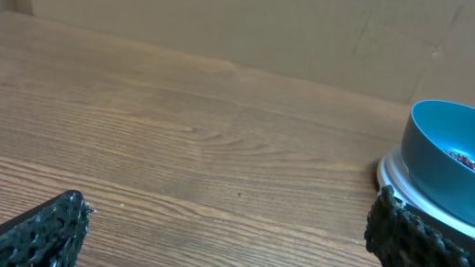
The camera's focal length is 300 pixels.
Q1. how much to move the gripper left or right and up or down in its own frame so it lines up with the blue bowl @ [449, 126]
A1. Right 27.9 cm, down 12.3 cm.

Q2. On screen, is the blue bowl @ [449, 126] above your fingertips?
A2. Yes.

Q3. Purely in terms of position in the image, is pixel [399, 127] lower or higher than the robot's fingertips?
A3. Higher.

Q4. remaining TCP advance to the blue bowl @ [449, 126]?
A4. 26.0 cm.

